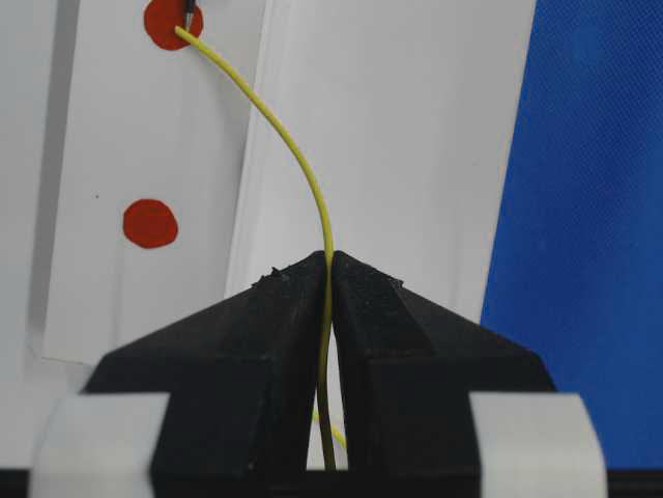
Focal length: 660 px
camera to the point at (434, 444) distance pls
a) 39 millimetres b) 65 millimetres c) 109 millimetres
b)
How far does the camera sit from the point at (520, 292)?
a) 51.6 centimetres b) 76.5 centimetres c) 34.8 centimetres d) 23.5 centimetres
d)
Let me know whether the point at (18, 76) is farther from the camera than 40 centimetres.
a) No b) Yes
a)
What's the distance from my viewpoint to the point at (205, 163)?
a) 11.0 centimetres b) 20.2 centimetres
b)
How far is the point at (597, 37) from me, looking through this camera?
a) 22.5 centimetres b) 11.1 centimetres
a)
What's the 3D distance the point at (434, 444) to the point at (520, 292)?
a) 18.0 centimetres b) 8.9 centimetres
a)
